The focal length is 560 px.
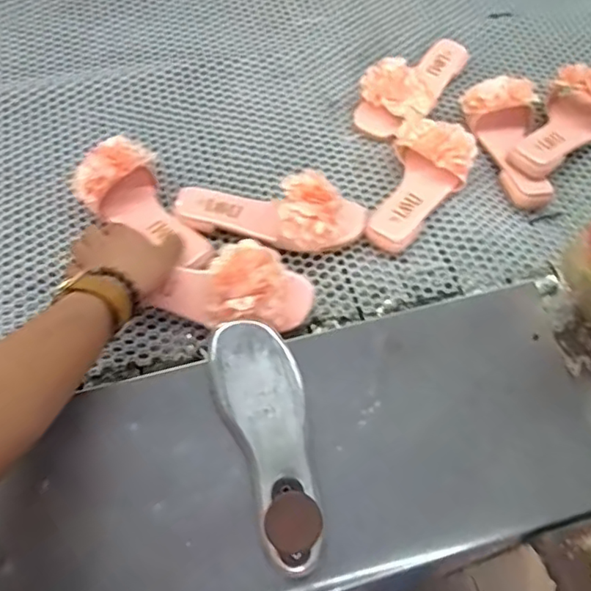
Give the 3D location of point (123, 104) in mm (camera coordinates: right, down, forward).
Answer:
(-254, -282, 848)

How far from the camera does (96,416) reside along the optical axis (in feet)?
1.822

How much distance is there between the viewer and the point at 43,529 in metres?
0.522

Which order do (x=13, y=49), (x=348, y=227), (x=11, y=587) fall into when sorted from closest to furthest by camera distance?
(x=11, y=587) < (x=348, y=227) < (x=13, y=49)

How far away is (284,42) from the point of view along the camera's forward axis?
918mm

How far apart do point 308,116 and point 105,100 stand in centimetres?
30.0

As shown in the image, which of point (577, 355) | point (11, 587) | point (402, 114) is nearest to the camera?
point (11, 587)

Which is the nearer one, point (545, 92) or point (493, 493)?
point (493, 493)

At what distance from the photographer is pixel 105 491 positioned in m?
0.535

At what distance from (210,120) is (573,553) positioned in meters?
0.701

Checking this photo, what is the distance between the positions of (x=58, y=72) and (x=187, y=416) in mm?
610

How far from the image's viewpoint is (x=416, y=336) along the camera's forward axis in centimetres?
59.5

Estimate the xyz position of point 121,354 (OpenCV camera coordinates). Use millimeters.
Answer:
(-196, 67, 641)

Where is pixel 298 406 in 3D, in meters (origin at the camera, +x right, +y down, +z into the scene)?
(0.003, 0.110, 0.556)

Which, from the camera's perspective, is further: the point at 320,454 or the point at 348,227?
the point at 348,227

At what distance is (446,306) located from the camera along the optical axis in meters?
0.603

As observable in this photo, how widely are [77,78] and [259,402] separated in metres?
0.606

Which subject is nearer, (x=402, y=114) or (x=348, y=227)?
(x=348, y=227)

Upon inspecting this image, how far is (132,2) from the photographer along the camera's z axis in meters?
0.953

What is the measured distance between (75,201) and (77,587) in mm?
471

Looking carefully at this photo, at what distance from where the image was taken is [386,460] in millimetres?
552

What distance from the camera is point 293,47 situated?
2.998 feet

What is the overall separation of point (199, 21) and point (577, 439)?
830 mm
